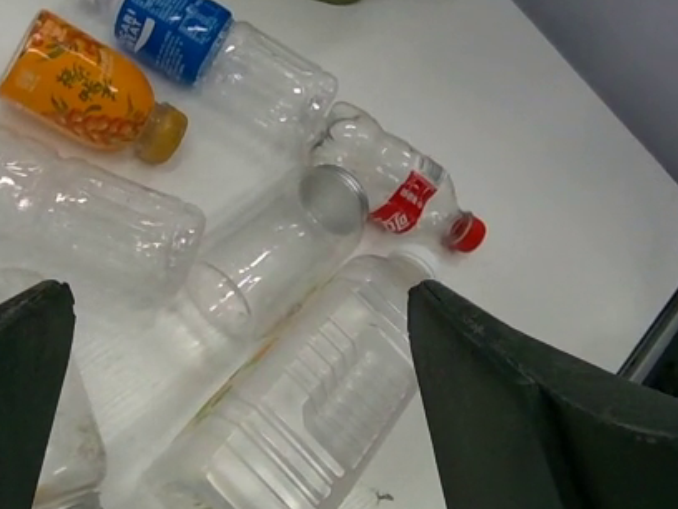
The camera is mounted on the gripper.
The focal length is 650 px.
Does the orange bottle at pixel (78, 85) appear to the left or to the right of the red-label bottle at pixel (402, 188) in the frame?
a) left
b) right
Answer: a
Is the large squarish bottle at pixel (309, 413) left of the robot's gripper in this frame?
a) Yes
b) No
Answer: b
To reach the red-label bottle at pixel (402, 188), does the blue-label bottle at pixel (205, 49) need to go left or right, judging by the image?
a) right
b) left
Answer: a
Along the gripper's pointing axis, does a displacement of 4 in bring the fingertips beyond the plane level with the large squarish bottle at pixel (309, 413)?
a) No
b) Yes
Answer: b
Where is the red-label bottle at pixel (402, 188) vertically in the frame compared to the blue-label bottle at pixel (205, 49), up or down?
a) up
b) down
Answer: b
